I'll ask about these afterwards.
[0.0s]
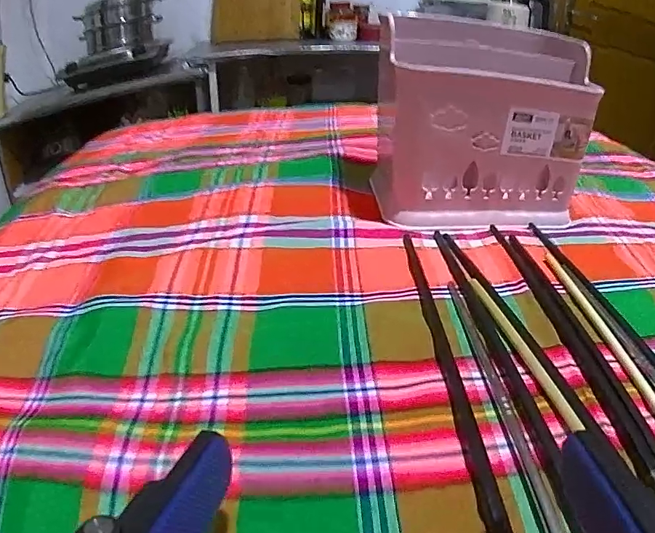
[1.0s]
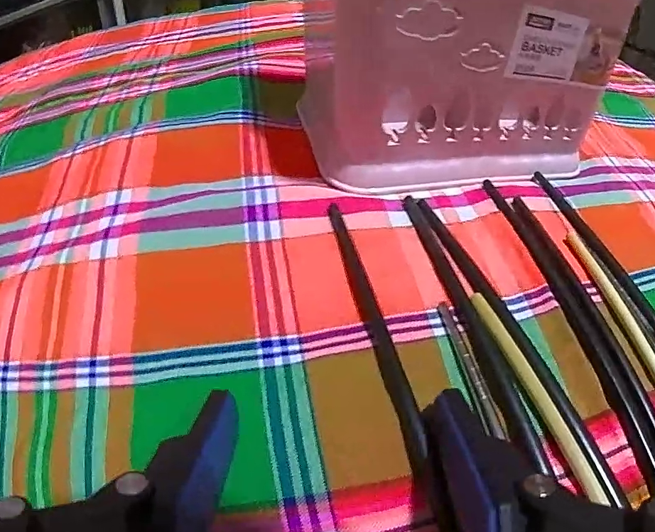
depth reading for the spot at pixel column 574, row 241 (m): 0.169
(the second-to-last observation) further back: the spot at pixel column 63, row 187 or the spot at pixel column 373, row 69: spot at pixel column 373, row 69
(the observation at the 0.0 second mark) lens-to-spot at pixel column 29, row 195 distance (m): 0.384
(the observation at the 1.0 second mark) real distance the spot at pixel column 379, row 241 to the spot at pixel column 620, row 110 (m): 0.255
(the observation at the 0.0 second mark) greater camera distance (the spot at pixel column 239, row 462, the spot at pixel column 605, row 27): spot at pixel column 605, row 27
